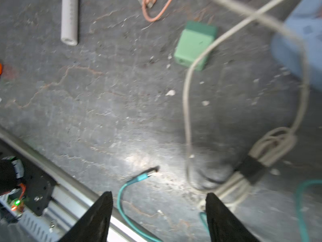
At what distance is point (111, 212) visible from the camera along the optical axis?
0.248ft

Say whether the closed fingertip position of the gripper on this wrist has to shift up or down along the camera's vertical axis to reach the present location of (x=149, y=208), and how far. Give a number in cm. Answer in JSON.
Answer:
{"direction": "down", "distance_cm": 7.2}

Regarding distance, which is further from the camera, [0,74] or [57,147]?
[0,74]

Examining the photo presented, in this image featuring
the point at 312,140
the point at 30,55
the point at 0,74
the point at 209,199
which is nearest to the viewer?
the point at 209,199

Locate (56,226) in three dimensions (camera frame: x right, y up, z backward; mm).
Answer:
(-191, -180, -246)

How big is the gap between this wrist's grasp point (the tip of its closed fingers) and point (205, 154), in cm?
10.7

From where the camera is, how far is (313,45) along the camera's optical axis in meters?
0.131

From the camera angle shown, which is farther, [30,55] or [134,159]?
[30,55]

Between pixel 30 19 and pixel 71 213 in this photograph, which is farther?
pixel 30 19

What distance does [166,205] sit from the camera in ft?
0.641

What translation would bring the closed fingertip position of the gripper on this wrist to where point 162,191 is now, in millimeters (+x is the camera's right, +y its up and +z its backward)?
(2, -45, -102)

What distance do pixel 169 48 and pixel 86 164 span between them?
0.740 ft

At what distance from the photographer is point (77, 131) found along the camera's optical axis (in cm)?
24.3

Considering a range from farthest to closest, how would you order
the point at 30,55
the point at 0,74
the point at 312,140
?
the point at 0,74
the point at 30,55
the point at 312,140

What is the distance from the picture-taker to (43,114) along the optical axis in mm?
267

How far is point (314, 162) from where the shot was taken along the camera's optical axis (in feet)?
0.499

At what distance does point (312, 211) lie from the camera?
0.151 m

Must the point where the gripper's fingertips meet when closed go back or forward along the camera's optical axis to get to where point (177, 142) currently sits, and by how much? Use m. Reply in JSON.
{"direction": "forward", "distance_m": 0.099}

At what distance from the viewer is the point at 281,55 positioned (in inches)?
6.00

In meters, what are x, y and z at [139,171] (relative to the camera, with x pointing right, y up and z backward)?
(-0.033, -0.073, -0.208)

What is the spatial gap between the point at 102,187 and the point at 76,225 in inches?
7.43

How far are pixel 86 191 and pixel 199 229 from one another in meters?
0.191

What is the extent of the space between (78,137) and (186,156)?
191mm

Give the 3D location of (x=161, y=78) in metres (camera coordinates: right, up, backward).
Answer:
(0.002, 0.059, -0.204)

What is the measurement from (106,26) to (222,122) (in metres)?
0.240

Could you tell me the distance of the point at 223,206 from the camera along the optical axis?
7.7 centimetres

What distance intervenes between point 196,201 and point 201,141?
7.7 cm
